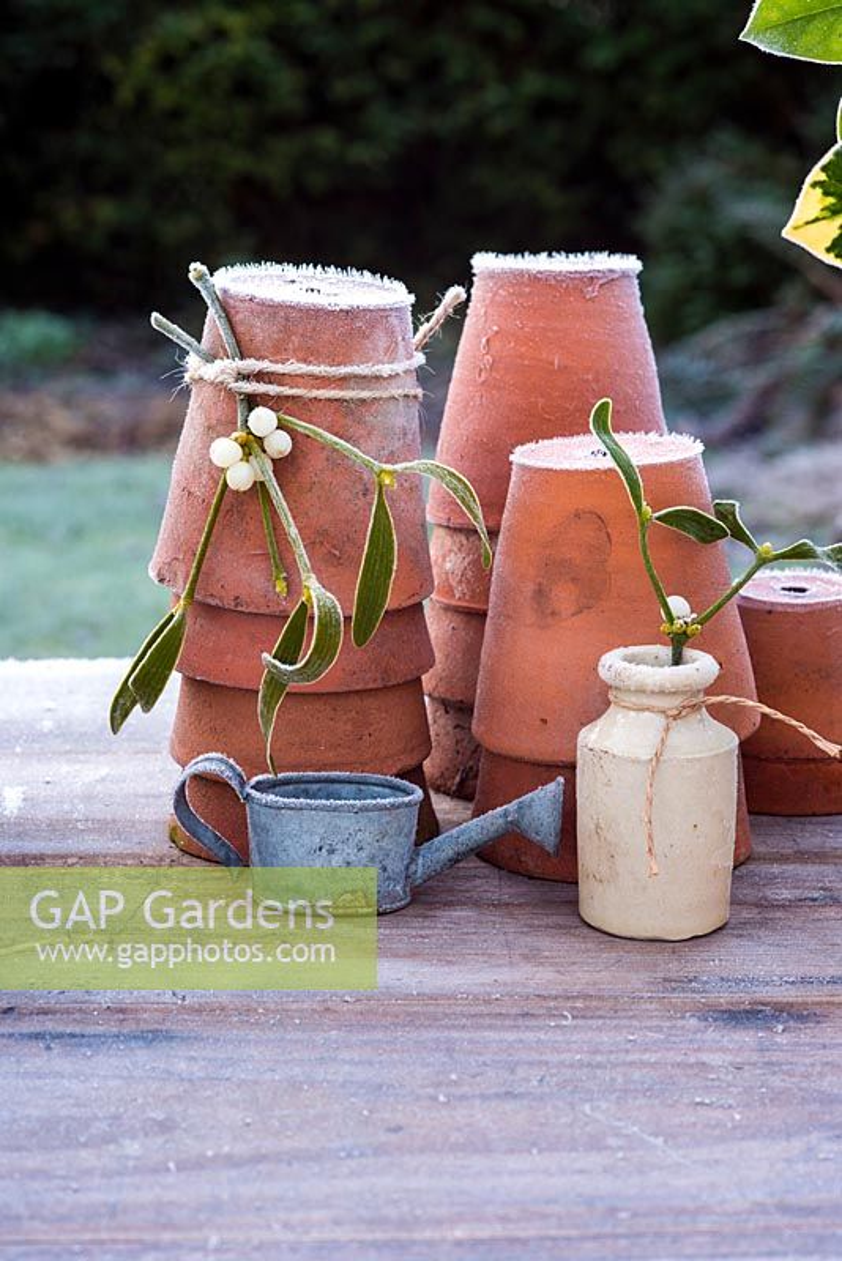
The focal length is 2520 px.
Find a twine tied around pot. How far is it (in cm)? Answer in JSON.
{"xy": [292, 368], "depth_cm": 78.5}
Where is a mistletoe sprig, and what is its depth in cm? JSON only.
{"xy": [314, 599], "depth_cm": 74.4}
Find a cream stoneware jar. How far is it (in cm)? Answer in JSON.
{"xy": [674, 801], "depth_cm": 75.2}
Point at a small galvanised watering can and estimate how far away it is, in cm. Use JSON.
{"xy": [357, 823], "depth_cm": 75.9}
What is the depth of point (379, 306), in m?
0.797
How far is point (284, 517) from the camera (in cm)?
77.0
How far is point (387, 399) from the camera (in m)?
0.804
